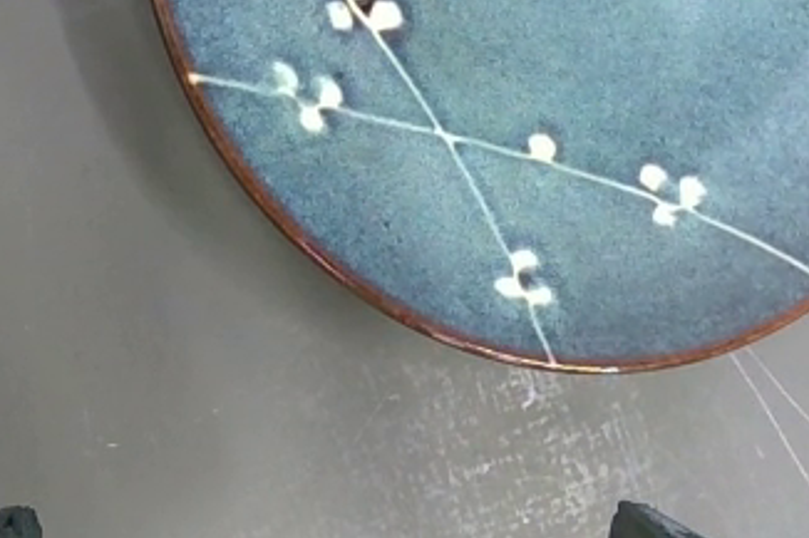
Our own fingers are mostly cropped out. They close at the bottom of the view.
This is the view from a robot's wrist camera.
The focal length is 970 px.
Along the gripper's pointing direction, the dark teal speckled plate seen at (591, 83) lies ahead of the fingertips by 5.2 in.
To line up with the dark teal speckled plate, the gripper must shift right.
